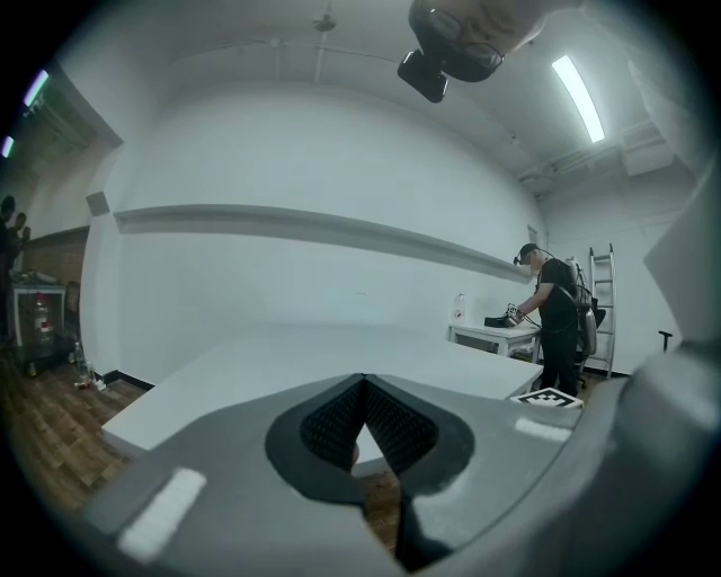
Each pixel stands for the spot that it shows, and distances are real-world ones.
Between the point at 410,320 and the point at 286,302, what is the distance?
3.019ft

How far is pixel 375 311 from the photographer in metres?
1.215

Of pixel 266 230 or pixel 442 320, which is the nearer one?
pixel 266 230

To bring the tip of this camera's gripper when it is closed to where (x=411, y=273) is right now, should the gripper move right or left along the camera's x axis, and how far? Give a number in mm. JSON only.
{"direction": "right", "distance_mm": 383}

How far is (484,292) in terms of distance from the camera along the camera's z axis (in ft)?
5.062

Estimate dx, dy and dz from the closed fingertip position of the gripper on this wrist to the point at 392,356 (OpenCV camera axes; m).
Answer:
(0.100, 0.186, 0.453)

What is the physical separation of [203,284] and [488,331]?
202.0 centimetres

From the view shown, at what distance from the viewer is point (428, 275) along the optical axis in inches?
52.78

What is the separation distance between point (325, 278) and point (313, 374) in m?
0.789

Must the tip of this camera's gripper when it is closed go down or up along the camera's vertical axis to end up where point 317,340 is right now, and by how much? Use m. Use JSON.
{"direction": "down", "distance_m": 0.173}

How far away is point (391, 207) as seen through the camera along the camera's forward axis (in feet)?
3.784

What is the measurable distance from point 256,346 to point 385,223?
1.049 m

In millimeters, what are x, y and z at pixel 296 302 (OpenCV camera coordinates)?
(-423, 94, 1064)

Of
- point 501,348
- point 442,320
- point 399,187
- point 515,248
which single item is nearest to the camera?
point 501,348

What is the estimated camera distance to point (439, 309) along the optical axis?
1376 mm

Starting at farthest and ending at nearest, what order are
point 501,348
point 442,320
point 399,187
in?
point 442,320, point 399,187, point 501,348

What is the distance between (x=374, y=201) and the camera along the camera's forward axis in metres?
1.116

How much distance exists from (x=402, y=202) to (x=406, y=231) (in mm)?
238

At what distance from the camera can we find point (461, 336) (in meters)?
1.409

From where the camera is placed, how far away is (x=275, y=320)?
3.354ft

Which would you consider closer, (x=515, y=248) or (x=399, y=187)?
(x=399, y=187)

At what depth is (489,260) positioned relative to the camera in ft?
5.064

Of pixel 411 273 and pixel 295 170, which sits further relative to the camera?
pixel 411 273

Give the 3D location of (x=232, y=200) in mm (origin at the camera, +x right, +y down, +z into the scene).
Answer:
(-813, -557, 847)

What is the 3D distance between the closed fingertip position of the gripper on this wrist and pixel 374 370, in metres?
0.379

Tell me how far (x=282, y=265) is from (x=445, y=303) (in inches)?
52.30

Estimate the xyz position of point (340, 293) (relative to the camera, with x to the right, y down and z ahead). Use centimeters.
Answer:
(-14.3, 3.6, 114.6)
